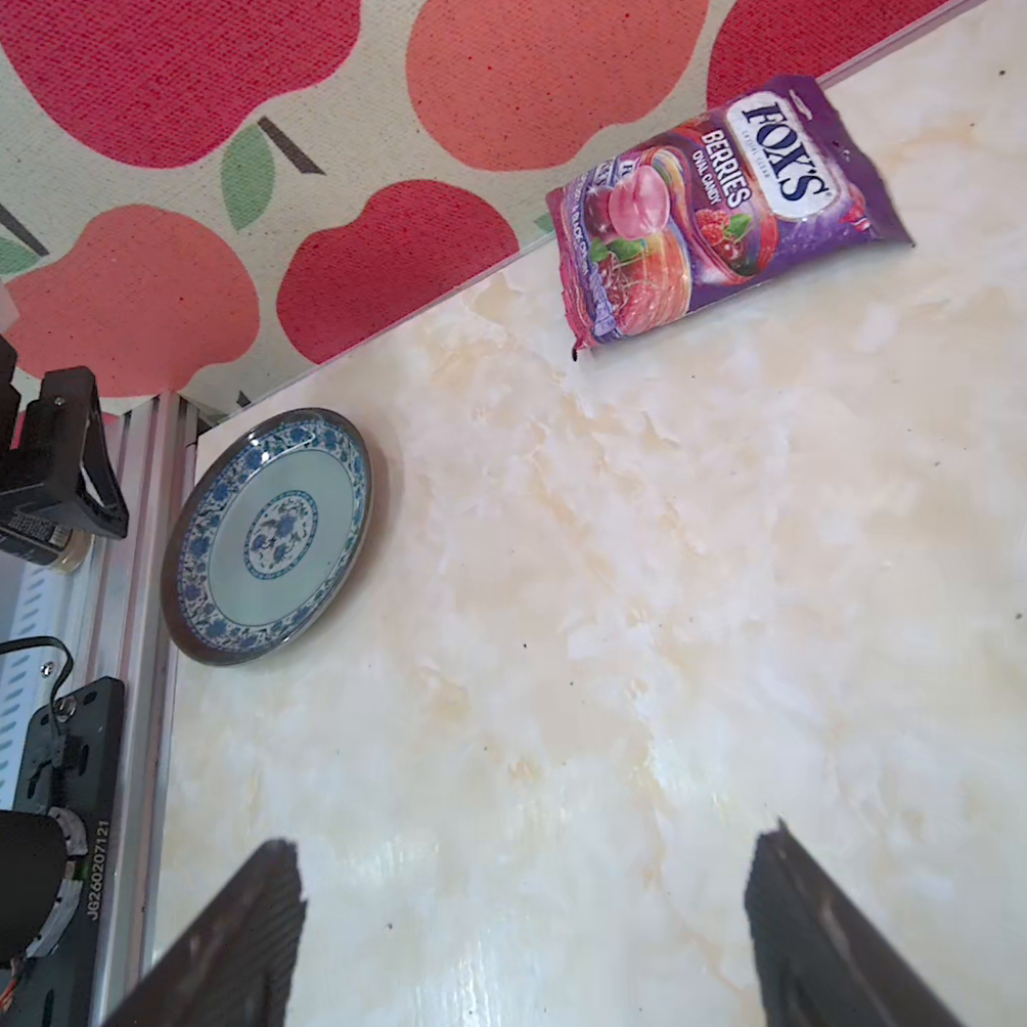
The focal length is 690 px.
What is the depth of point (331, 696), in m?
0.347
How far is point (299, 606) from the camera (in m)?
0.376
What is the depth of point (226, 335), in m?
0.512
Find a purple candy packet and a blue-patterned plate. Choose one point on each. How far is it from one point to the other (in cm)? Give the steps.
Purple candy packet: at (719, 203), depth ~ 34.5 cm
Blue-patterned plate: at (274, 532), depth ~ 41.2 cm
Gap across the image ~ 29.5 cm
Depth gap = 41.2 - 34.5 = 6.7 cm
Distance = sqrt(gap across the image**2 + depth gap**2) = sqrt(29.5**2 + 6.7**2) = 30.3 cm
